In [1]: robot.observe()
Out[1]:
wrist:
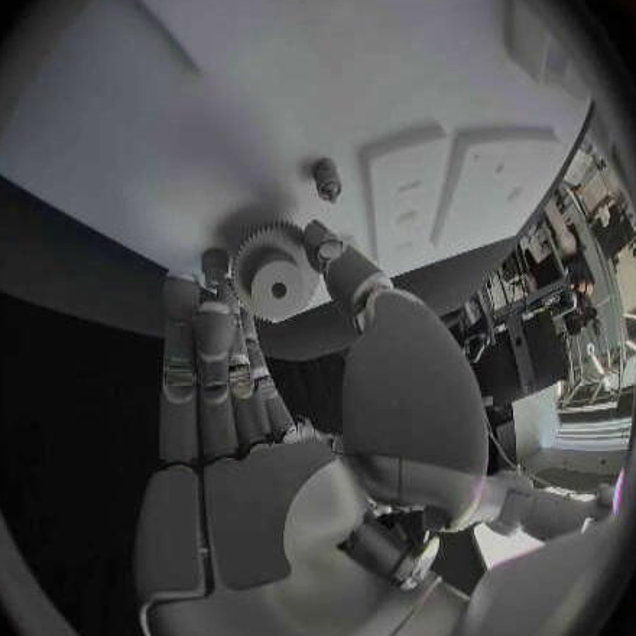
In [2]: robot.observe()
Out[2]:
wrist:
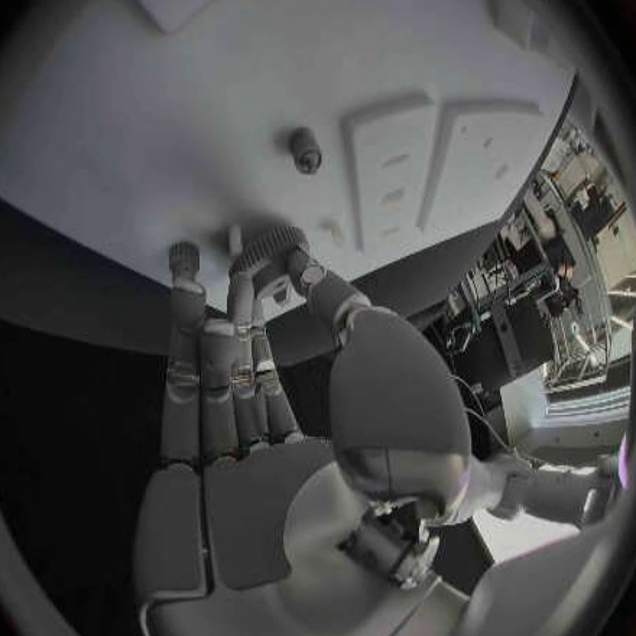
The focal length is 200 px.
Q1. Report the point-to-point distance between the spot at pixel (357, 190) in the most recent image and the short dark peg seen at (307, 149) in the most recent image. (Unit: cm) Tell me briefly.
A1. Just about 5.1cm.

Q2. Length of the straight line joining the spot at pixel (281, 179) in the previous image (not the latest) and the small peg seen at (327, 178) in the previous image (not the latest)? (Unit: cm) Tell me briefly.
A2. About 2.8cm, straight-line.

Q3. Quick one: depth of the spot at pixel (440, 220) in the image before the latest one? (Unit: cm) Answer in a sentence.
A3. I'd say 15.2cm.

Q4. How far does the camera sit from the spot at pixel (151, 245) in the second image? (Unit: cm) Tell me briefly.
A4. 9.6cm, roughly.

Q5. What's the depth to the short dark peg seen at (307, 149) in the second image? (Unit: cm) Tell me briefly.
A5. Roughly 7.7cm from the viewpoint.

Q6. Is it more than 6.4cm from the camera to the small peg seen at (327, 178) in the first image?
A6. Yes

